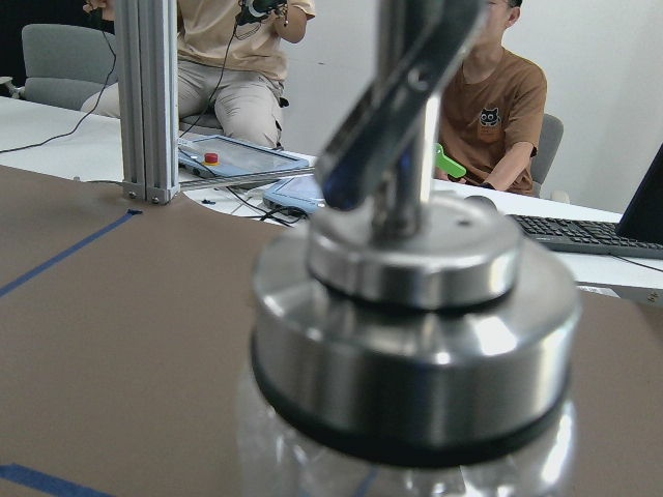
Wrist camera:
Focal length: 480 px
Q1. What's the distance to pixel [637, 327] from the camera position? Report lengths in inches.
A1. 20.0 inches.

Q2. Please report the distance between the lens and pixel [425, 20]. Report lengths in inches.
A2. 5.6 inches.

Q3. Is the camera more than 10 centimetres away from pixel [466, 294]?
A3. Yep.

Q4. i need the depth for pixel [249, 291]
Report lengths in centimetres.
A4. 47.5 centimetres.

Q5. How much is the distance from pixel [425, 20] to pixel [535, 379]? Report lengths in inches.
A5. 4.8 inches.

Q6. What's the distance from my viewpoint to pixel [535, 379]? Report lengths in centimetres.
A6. 16.4 centimetres.

